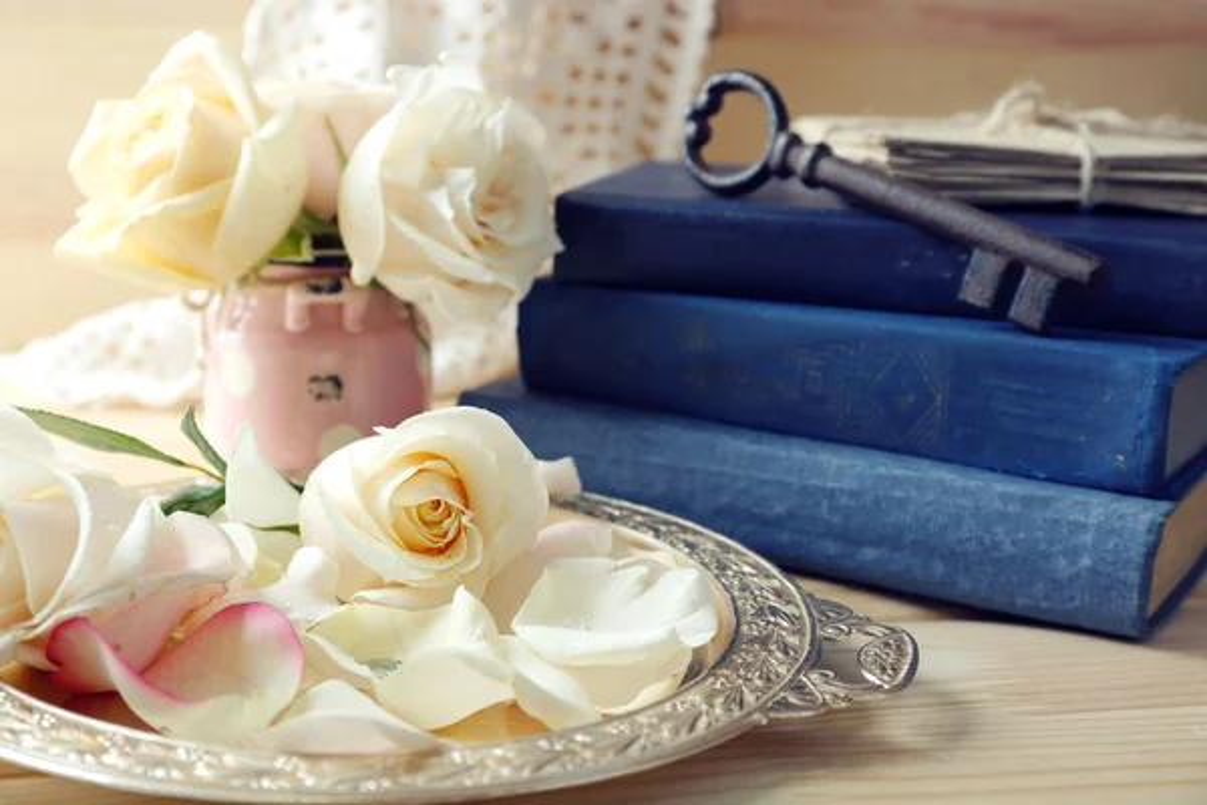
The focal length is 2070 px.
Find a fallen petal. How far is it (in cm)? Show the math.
Location: (200, 673)
Opposite edges: (47, 655), (300, 677)
Apparent span = sqrt((300 - 47)**2 + (677 - 655)**2) = 254 px
True span ~ 5.4 cm
Depth = focal length * true span / apparent span = 2070 * 5.4 / 254 = 44.0 cm
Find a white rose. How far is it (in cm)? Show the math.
Location: (449, 196)
Opposite edges: (429, 67), (465, 318)
Apparent span = sqrt((465 - 429)**2 + (318 - 67)**2) = 254 px
True span ~ 7.0 cm
Depth = focal length * true span / apparent span = 2070 * 7.0 / 254 = 57.0 cm
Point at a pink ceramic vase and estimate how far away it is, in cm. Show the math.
Location: (310, 365)
Opposite edges: (206, 379), (427, 349)
Apparent span = sqrt((427 - 206)**2 + (379 - 349)**2) = 223 px
True span ~ 6.5 cm
Depth = focal length * true span / apparent span = 2070 * 6.5 / 223 = 60.3 cm
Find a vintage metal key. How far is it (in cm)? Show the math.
Location: (898, 204)
Opposite edges: (693, 107), (1095, 280)
Apparent span = sqrt((1095 - 693)**2 + (280 - 107)**2) = 438 px
True span ~ 11.9 cm
Depth = focal length * true span / apparent span = 2070 * 11.9 / 438 = 56.2 cm
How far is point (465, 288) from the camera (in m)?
0.586
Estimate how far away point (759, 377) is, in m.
0.587
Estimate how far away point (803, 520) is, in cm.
57.0
